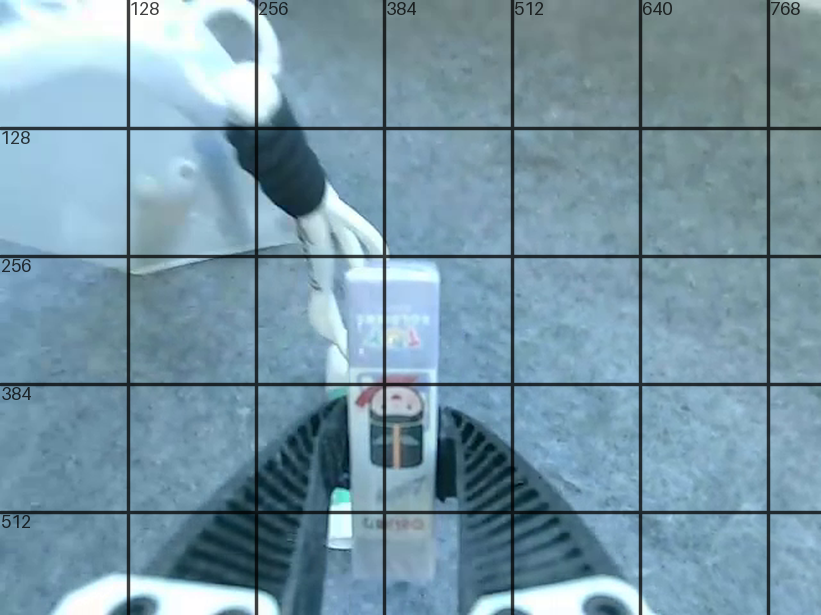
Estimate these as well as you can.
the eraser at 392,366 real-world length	6 centimetres
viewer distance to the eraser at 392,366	11 centimetres
